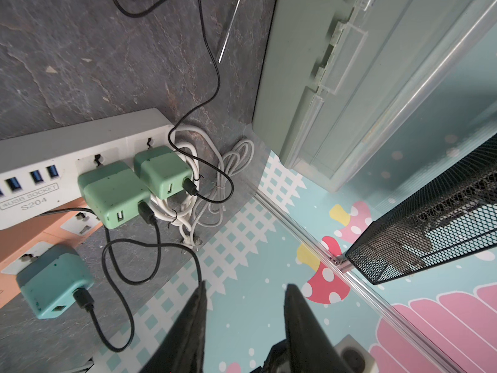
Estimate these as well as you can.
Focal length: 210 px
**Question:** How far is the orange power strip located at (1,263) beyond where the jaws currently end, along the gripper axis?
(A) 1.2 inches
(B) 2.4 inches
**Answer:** B

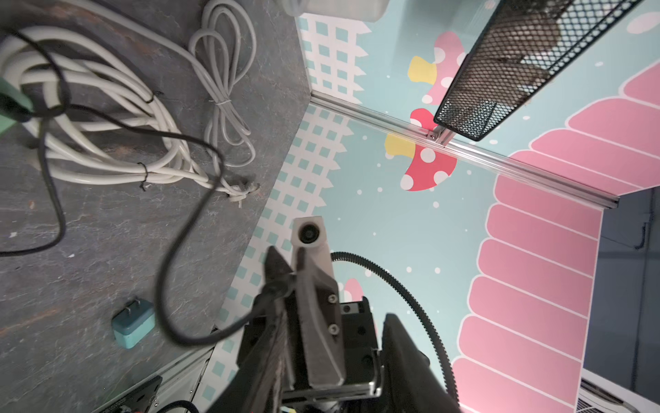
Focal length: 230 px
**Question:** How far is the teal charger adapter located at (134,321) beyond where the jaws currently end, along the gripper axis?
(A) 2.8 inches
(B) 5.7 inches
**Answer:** B

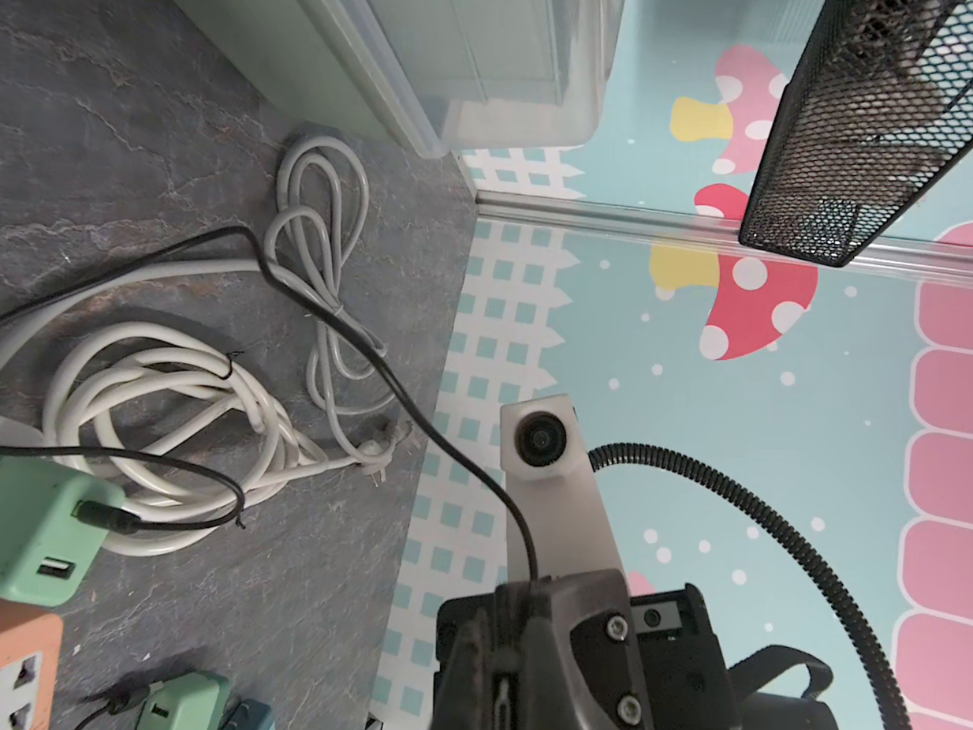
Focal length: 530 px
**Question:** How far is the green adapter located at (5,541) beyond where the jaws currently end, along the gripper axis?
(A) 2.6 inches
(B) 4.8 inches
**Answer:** A

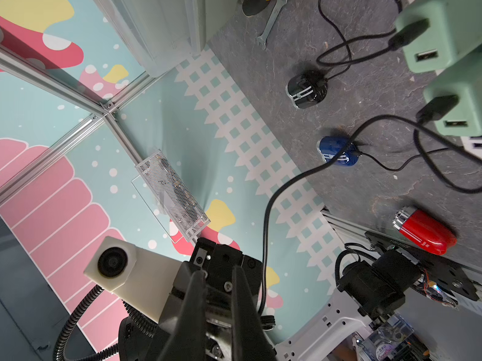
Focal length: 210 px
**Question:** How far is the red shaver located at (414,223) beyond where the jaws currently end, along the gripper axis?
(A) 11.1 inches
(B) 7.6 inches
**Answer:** B

